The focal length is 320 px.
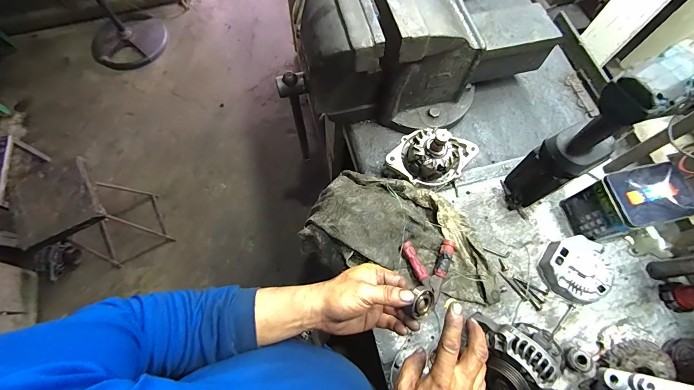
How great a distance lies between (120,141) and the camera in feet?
5.36

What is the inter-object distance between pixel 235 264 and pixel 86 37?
1658mm

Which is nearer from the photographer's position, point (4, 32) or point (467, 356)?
point (467, 356)

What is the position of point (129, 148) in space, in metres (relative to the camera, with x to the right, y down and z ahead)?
(-1.124, -0.239, 1.636)

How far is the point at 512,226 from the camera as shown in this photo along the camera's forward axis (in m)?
0.62

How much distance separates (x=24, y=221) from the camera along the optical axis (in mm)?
996

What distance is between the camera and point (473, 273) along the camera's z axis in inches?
22.44

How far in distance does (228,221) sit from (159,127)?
2.294 feet

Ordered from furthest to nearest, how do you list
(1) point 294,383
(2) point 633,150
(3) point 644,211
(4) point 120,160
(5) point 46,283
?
(4) point 120,160, (5) point 46,283, (2) point 633,150, (3) point 644,211, (1) point 294,383

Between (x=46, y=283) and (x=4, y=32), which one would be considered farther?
(x=4, y=32)

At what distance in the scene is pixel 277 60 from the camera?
1.82 m

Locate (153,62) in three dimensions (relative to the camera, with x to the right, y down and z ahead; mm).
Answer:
(-1110, -761, 1823)

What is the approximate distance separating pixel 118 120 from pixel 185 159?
437mm

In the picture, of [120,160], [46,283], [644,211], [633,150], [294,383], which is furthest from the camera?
[120,160]

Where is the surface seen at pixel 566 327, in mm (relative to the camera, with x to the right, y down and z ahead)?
(382, 232, 553)

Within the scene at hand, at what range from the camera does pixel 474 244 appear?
23.01 inches

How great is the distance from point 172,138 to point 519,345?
177.7 centimetres

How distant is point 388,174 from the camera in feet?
2.27

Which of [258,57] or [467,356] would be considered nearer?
[467,356]

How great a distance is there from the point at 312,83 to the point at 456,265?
425mm

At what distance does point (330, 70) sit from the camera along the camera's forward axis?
554 mm

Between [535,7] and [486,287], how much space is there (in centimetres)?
58.6

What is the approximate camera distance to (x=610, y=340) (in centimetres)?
52.9
